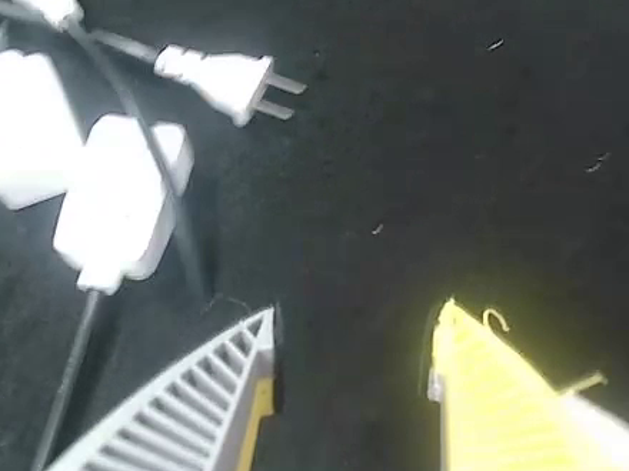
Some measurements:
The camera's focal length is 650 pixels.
How far into the scene is the point at (521, 112), counting from the camera? In centimeters, please.
24.1 cm
Find the distance between the point at (229, 314) and the point at (36, 467). In centimeters, please.
6.7 cm
distance from camera to the point at (229, 314)? In centimeters, please.
20.6 cm
Report the depth value at the point at (36, 467). In centimeters, please.
18.5 cm
Compute the depth of the point at (465, 241) in camera coordinates. In centimeters, please.
21.7 cm
Looking at this photo, what's the depth of the point at (192, 276)? In centimeters, please.
20.2 cm
